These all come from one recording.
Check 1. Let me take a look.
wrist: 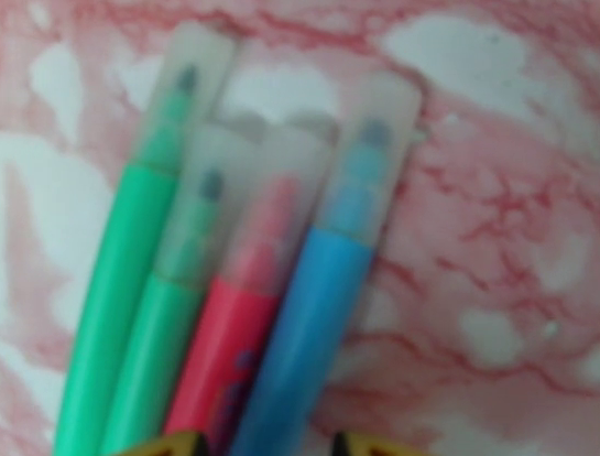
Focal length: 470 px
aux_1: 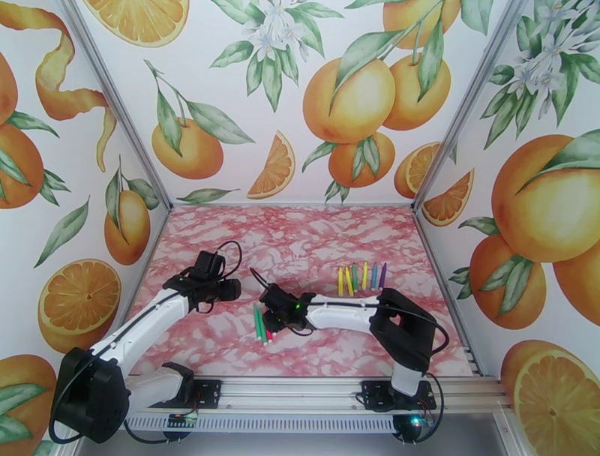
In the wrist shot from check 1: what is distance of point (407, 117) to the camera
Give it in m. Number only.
0.104
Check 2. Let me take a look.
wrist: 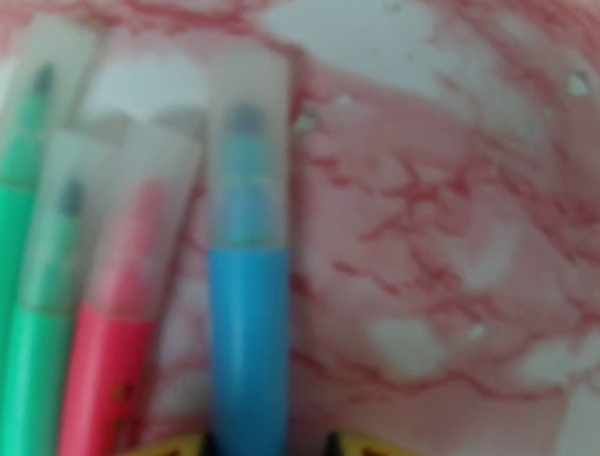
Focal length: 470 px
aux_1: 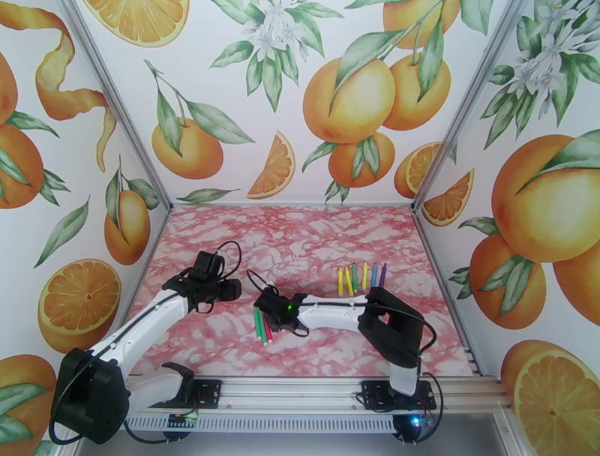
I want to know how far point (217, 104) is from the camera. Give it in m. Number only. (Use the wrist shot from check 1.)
0.111
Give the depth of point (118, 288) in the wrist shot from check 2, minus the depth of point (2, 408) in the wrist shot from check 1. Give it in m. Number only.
-0.041
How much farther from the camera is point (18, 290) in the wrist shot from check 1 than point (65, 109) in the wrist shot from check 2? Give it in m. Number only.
0.031
